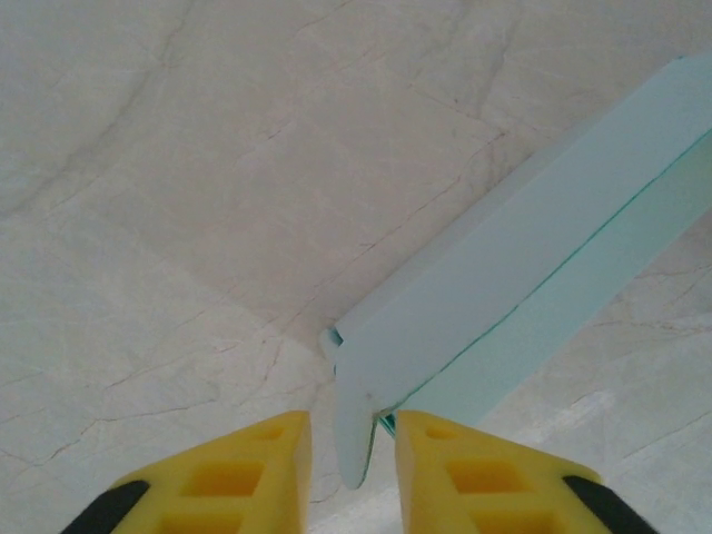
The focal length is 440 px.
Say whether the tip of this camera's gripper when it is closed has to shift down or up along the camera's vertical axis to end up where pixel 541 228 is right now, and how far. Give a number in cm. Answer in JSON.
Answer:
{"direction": "up", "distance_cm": 4.7}

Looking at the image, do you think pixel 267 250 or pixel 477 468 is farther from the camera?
pixel 267 250

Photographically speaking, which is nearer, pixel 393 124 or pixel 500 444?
pixel 500 444

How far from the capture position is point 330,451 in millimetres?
222

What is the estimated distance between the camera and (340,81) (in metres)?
0.241

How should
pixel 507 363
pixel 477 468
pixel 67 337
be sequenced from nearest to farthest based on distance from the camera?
pixel 477 468
pixel 507 363
pixel 67 337

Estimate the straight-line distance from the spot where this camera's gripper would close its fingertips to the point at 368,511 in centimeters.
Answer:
15.6

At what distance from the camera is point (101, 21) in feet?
0.776

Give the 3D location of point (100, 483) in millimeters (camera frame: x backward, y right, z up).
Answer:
(-215, -124, -107)

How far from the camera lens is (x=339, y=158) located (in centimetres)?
23.7

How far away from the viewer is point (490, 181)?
24.0cm

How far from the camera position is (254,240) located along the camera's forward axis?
0.230 metres

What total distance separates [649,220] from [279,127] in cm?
17.7

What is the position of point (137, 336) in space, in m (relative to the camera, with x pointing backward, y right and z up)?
(-0.223, -0.109, -0.035)

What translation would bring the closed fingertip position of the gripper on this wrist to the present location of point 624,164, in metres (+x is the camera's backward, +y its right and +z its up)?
(-0.042, 0.085, 0.068)

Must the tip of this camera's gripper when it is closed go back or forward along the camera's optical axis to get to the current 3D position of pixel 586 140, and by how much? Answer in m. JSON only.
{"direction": "forward", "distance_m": 0.043}

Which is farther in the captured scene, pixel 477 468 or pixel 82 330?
pixel 82 330

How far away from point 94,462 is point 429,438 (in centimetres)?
21.1

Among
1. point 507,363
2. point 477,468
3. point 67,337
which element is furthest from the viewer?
point 67,337

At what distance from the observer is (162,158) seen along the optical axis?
232 mm

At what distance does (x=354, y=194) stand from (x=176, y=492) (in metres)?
0.190

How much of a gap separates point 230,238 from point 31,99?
13.1 centimetres

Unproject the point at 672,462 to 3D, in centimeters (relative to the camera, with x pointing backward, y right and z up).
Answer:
(-23.0, 17.2, -10.3)

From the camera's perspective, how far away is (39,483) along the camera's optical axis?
21.4 centimetres

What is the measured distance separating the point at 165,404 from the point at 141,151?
0.436 ft

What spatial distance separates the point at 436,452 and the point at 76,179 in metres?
0.236

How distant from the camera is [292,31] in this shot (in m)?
0.242
